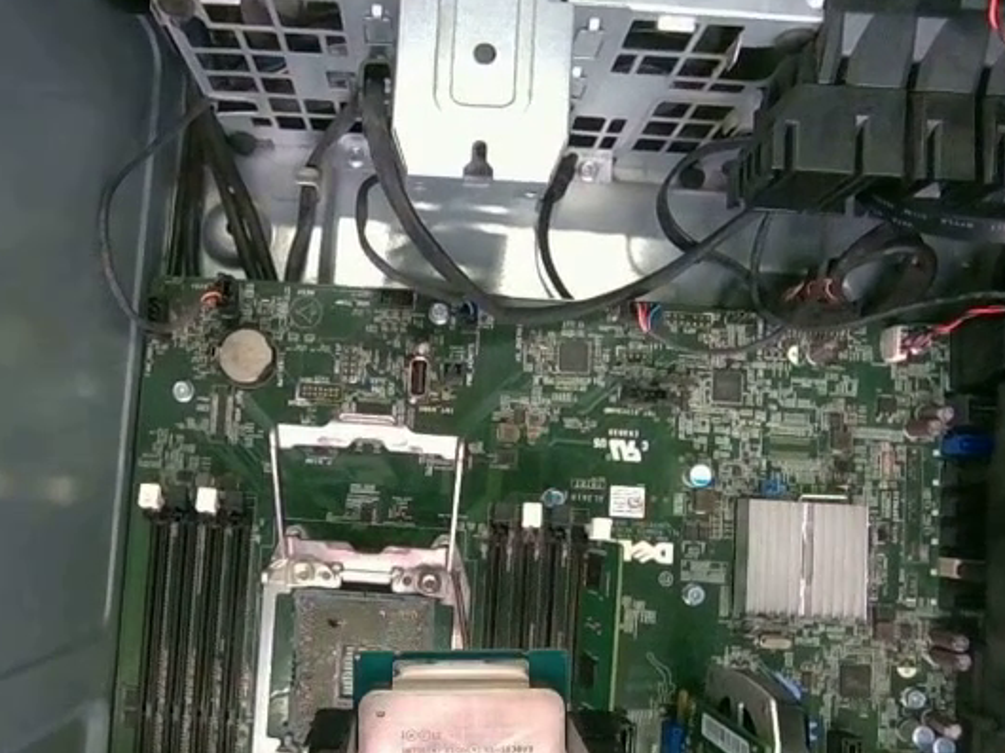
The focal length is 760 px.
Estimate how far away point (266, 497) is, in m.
0.281
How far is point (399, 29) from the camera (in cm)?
20.7
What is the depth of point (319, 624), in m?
0.273
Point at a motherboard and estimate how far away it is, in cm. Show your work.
Position in the image: (708, 524)
Endpoints: (129, 541), (937, 593)
Span in the image = √((937 - 129)² + (593 - 541)²) = 810 px
True span ≈ 30.0 cm
Depth = focal length · true span / span in the image = 760 · 30.0 / 810 = 28.1 cm
